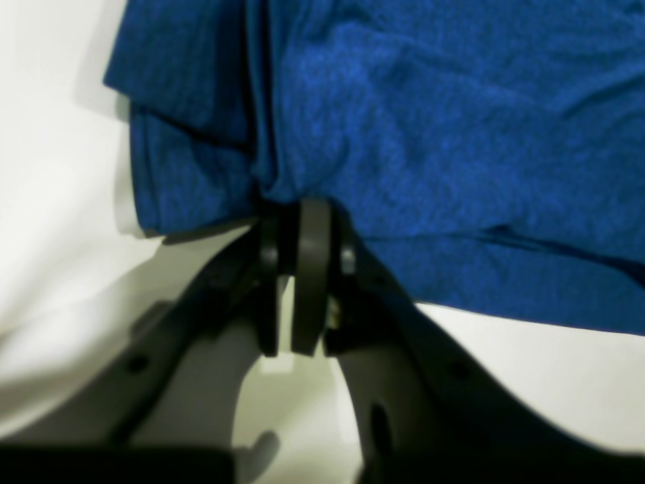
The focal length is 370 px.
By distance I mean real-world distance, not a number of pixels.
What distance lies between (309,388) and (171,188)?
8.6 cm

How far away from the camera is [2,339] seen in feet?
0.296

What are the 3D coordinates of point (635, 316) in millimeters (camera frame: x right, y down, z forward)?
(210, 50, 253)

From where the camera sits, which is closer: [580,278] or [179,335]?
[179,335]

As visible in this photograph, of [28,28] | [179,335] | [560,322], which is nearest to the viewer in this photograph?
[179,335]

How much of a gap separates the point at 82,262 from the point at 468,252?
0.494 ft

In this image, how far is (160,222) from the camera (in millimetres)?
108

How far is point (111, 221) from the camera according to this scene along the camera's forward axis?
103mm

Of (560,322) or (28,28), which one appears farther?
(560,322)

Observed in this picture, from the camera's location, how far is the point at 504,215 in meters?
0.174

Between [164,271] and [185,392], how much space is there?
0.183 ft

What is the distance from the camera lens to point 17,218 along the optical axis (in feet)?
0.301

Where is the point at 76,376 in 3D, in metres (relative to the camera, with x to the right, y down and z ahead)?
(-0.070, 0.038, 0.099)

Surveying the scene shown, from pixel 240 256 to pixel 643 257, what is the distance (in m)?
0.265

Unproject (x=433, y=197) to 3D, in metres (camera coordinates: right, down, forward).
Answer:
(0.044, -0.018, 0.149)

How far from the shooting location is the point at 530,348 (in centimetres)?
19.9

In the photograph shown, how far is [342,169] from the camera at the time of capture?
0.420 feet

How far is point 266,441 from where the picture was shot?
12.7cm

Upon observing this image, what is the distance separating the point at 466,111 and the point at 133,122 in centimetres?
13.5

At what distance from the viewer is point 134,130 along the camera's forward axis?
10.5 cm

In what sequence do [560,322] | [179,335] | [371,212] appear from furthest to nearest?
[560,322] → [371,212] → [179,335]

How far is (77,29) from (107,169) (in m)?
0.039

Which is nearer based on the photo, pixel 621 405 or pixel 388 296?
pixel 388 296
